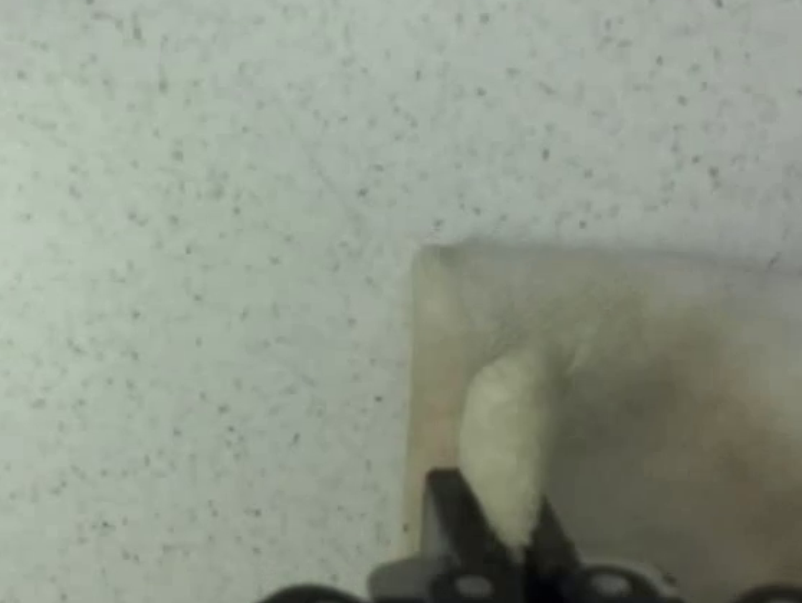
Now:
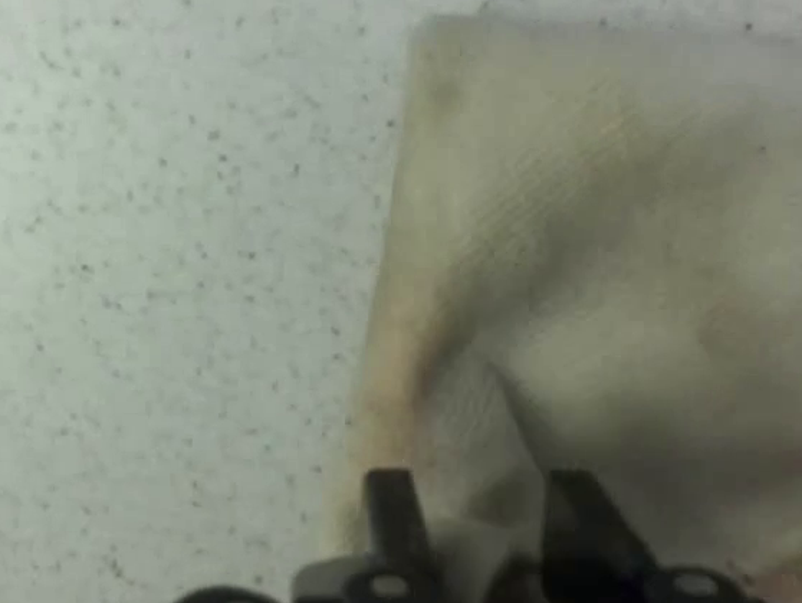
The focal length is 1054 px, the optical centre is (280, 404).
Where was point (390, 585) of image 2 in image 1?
on the gripper
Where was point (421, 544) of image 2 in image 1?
on the gripper
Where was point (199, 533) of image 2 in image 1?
out of view
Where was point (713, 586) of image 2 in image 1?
on the gripper
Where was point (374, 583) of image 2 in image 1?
on the gripper
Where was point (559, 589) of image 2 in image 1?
on the gripper
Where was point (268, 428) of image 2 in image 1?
out of view
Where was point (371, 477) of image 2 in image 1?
on the gripper
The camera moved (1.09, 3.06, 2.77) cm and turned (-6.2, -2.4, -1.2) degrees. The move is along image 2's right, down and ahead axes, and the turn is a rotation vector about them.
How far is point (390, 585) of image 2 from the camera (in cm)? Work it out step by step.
In image 1: it moves with the camera, so can't triangulate
Depth: about 12.8 cm
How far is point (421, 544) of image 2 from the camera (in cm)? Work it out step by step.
In image 1: it moves with the camera, so can't triangulate
Depth: about 14.1 cm
